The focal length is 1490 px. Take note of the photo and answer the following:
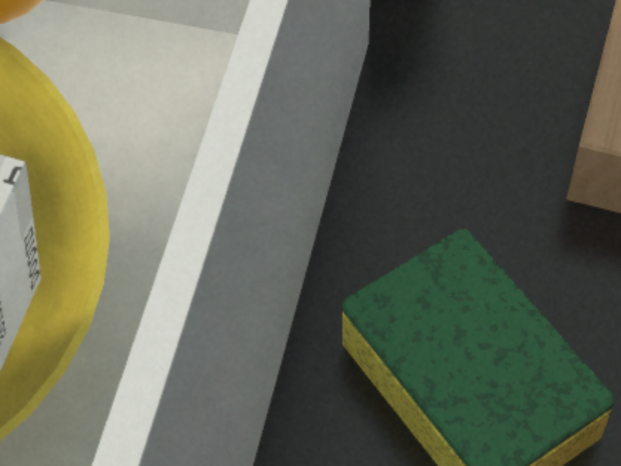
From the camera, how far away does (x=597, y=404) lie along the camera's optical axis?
50.5 cm

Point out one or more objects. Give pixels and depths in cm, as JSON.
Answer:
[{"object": "sponge", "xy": [475, 371], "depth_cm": 51.2}]

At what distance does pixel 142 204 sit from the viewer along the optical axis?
58.5 centimetres

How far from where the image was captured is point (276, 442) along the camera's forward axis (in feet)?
1.75

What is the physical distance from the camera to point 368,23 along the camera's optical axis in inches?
24.32

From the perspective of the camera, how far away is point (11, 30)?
632mm

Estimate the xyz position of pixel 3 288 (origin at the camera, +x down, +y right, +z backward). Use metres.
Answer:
(0.015, -0.085, -0.421)

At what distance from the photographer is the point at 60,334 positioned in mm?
483

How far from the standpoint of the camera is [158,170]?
1.946 ft

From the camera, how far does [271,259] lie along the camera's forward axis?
0.48m
